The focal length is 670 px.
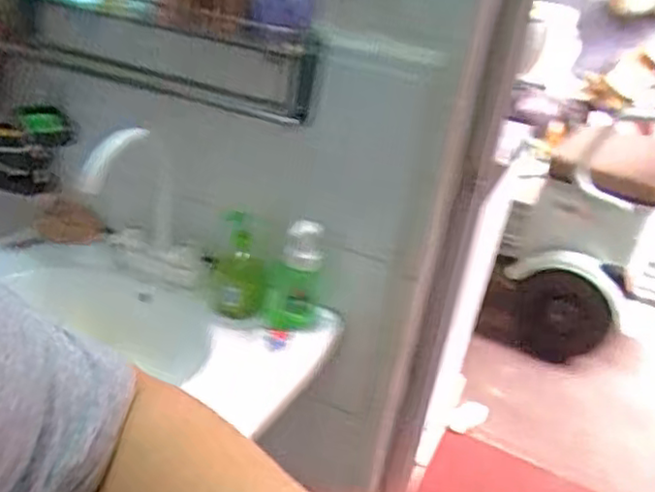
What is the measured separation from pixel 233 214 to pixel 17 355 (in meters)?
0.767

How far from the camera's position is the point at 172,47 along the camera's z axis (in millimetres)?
953

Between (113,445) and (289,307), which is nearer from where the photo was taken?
(113,445)

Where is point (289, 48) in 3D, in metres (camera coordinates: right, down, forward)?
(-0.048, -0.247, 0.837)

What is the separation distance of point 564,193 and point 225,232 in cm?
154.7

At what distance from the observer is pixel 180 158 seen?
103.8 centimetres

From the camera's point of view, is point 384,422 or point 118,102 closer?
point 118,102

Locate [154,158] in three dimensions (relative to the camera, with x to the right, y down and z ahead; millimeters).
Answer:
(-277, -140, 1068)

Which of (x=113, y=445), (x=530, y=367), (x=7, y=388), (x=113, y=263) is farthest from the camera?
(x=530, y=367)

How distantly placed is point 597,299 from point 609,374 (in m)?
0.241

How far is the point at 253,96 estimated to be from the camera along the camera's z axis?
94.1 centimetres

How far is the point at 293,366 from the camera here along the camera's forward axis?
979mm

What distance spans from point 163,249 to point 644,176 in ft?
5.350

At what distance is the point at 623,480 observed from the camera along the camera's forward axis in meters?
1.854

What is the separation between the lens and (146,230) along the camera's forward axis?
1.138m

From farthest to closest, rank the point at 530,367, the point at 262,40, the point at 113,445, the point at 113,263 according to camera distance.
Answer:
the point at 530,367 > the point at 113,263 > the point at 262,40 > the point at 113,445

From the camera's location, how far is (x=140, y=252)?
1.135m

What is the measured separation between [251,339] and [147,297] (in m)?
0.219

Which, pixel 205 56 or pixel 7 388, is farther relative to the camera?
pixel 205 56

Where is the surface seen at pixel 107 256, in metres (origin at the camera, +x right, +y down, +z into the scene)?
(-0.383, 0.018, 1.160)

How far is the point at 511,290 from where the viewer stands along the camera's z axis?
2.270m

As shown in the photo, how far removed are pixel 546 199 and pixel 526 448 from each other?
878mm

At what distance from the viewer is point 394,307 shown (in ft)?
3.816
